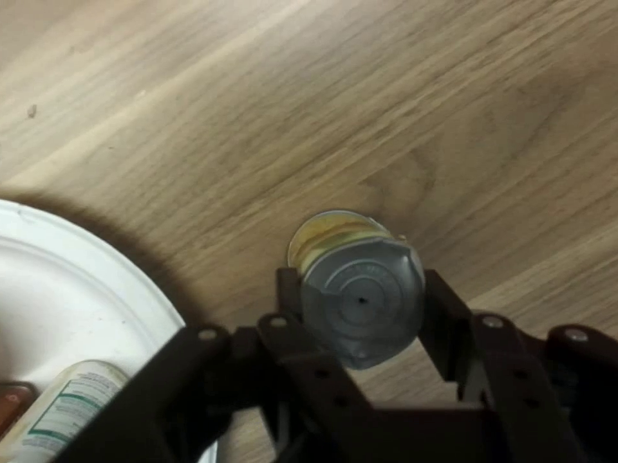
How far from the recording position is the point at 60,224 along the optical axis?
0.19 metres

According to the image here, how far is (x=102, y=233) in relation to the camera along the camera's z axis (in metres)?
0.21

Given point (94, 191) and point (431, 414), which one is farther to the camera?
point (94, 191)

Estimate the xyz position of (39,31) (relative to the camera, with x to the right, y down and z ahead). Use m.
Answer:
(-0.113, -0.084, 0.190)

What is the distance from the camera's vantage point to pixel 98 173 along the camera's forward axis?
20.4cm

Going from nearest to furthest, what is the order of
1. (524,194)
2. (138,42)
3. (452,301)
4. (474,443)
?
(474,443) → (452,301) → (138,42) → (524,194)

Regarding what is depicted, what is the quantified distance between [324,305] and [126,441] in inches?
3.48

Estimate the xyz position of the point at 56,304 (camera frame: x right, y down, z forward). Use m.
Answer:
(-0.119, 0.035, 0.215)

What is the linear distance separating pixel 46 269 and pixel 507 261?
21.4 cm

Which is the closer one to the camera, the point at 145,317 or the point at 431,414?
the point at 431,414

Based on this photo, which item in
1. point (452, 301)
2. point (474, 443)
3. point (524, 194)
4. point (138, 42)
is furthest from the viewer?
point (524, 194)

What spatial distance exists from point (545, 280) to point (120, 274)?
194 mm

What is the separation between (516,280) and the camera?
23.1 cm

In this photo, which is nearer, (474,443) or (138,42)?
(474,443)

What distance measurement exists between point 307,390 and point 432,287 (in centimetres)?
7.8

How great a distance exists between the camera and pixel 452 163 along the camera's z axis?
0.21 meters

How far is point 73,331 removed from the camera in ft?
0.72

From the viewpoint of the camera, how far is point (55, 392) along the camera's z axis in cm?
19.5

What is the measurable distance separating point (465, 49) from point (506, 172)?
56 millimetres

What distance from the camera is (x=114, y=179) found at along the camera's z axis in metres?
0.20

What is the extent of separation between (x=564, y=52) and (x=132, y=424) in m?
0.22

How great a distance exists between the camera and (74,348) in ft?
0.72

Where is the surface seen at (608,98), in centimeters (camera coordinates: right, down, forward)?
(12.8, -5.7, 21.4)
